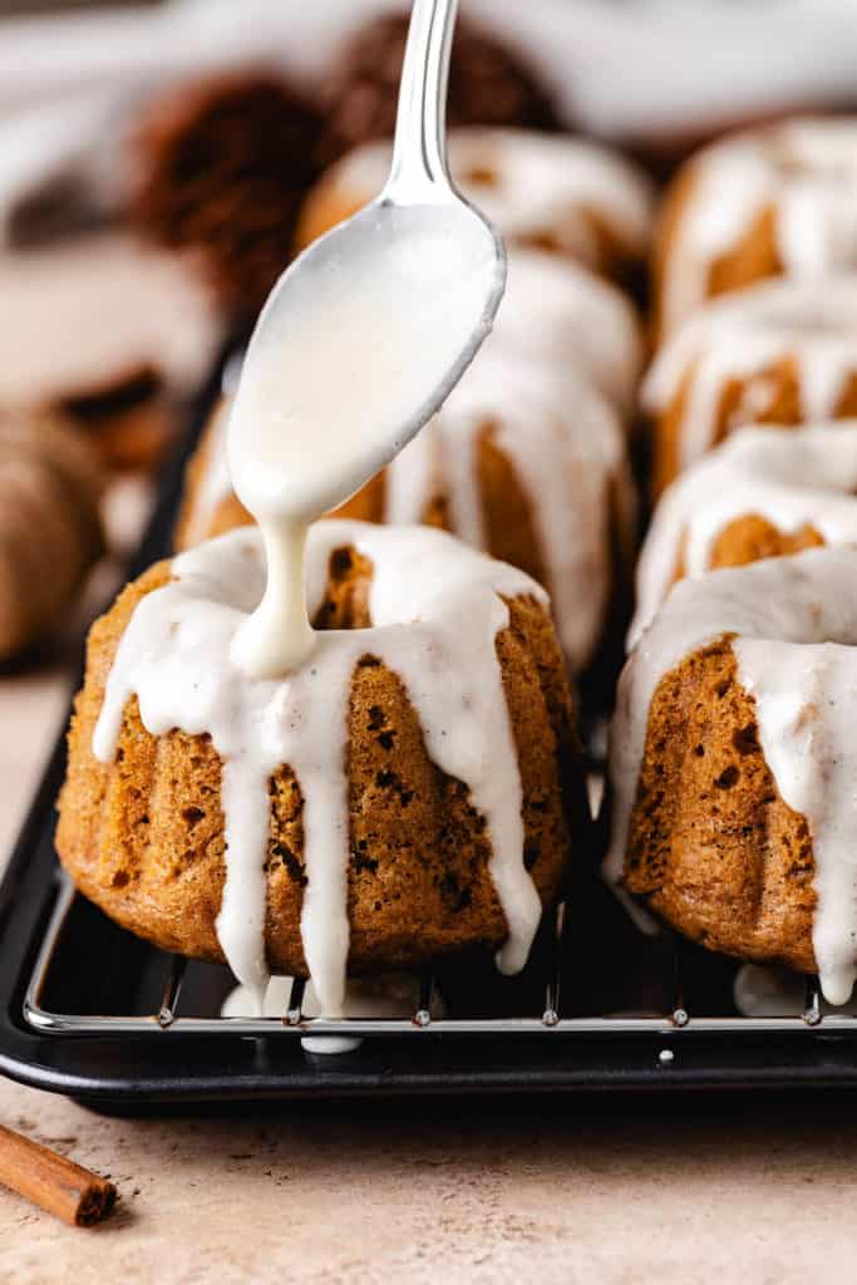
Please estimate how far the point at (309, 375) lies from the mini bundt cake located at (326, 761). Give it in millimetres. 71
Length of the straight line joining the point at (484, 799) and the point at (200, 943) in millimetres? 59
How far is the point at (309, 375) from me, looking through this camera in millimetres? 538
depth of the mini bundt cake located at (326, 761)
Give it in millimetres. 527
Please report the distance between the lens and the point at (428, 6). Give it in millimetres. 584
